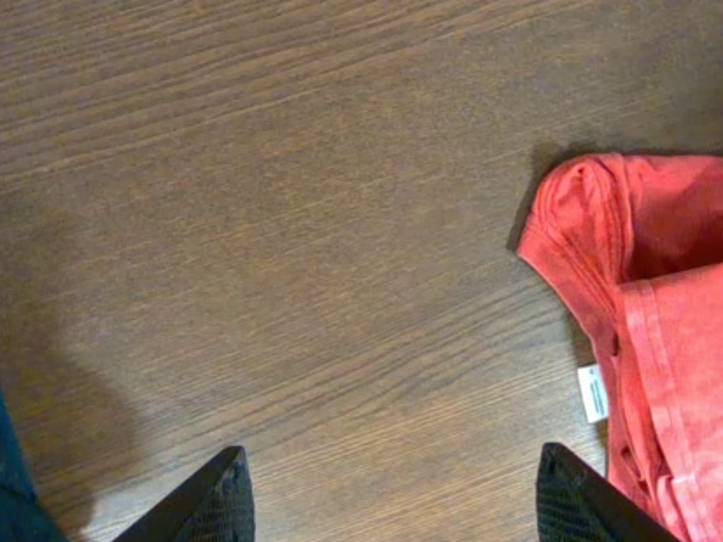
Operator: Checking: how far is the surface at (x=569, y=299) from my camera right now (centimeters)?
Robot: 29.8 centimeters
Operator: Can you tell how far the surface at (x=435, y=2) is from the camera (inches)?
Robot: 11.1 inches
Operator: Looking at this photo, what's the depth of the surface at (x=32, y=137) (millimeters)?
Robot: 282 millimeters
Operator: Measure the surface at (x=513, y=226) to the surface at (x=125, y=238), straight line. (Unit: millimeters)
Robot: 198 millimeters
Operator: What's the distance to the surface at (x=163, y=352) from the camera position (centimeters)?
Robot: 29.8 centimeters
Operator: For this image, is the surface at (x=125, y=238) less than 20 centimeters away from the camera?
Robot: no
